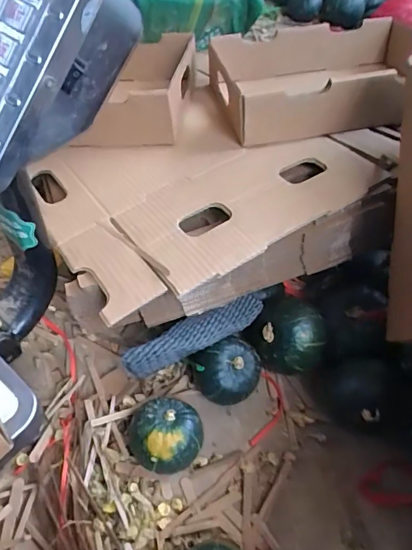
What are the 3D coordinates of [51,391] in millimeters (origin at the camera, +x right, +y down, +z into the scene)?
(-171, 128, 482)

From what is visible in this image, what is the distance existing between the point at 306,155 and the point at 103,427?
39.1cm

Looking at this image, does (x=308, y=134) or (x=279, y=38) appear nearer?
(x=308, y=134)

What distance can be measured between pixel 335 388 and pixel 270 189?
0.231 m

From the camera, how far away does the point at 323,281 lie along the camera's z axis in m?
0.576

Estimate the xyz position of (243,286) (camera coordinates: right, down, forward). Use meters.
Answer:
(0.042, 0.013, 0.485)

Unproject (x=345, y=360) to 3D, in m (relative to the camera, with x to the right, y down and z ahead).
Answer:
(0.153, 0.094, 0.477)

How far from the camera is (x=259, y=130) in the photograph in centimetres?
55.5

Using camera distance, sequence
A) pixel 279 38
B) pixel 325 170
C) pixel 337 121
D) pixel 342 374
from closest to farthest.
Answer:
1. pixel 342 374
2. pixel 325 170
3. pixel 337 121
4. pixel 279 38

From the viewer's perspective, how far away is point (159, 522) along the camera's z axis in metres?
0.408

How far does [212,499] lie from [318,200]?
0.327 m

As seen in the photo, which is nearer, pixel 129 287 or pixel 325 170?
pixel 129 287

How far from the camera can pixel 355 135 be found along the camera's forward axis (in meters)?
0.578

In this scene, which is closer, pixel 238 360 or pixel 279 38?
pixel 238 360

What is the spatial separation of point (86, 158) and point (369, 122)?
1.230ft

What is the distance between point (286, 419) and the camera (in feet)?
1.588

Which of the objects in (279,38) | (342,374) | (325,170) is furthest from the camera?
(279,38)

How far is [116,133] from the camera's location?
57.1cm

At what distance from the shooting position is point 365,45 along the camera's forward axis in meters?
0.703

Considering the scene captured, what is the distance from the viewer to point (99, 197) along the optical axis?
0.515m

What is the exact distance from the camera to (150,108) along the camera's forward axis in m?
0.544

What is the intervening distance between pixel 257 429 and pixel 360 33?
0.623 meters

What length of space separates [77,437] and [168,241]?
0.718 ft
